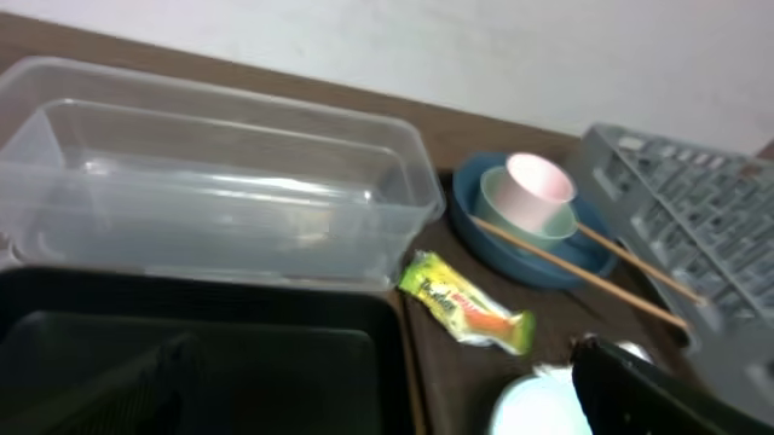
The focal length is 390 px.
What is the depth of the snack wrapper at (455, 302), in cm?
34.5
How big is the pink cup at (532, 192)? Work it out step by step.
True span ~ 6.5 cm
Edges: (501, 177), (560, 207)
Span in pixels = sqrt((560 - 501)**2 + (207 - 177)**2) = 66 px
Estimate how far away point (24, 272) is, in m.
0.252
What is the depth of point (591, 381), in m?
0.089
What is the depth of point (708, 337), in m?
0.392
